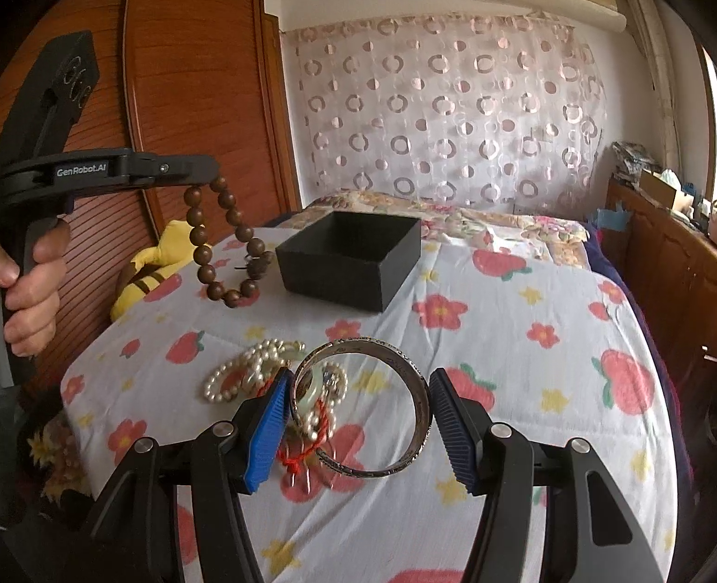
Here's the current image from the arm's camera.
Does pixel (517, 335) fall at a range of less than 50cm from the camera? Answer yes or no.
yes

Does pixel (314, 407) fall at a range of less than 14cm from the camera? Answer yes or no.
no

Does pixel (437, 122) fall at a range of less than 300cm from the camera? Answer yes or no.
yes

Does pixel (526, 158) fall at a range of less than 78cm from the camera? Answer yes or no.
no

